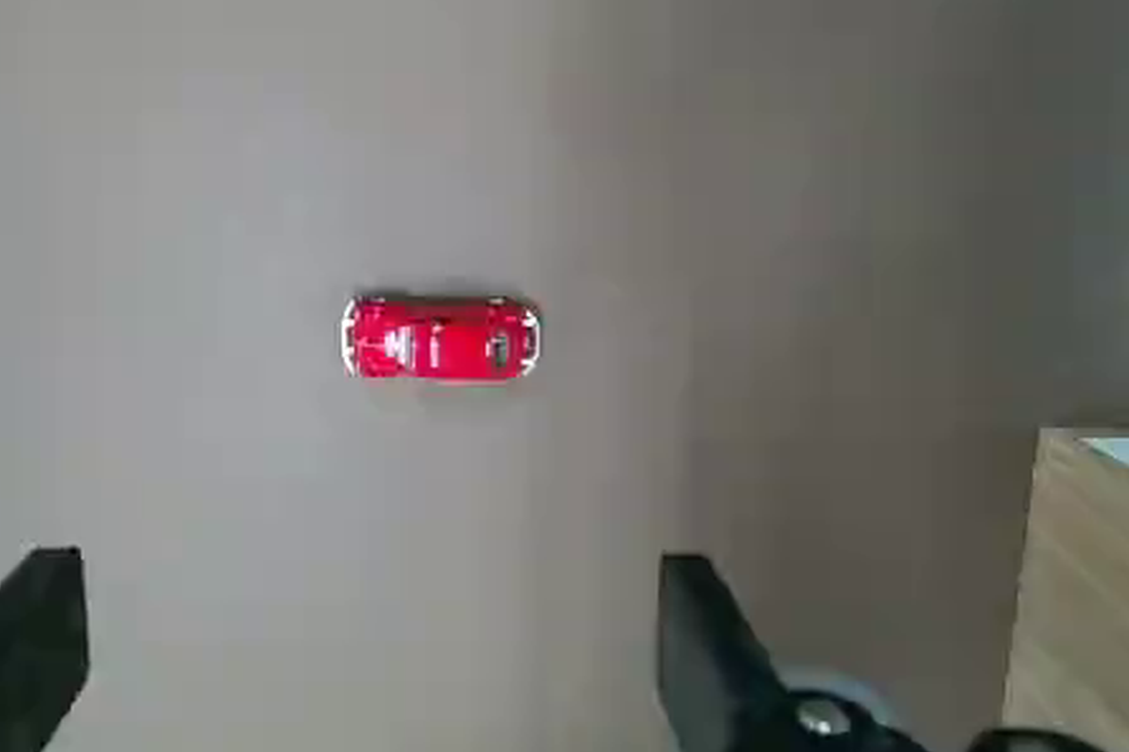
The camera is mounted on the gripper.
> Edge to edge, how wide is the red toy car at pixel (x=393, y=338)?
Roughly 44 millimetres
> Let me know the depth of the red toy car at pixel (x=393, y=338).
Roughly 571 millimetres
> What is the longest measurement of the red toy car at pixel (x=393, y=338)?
Roughly 118 millimetres
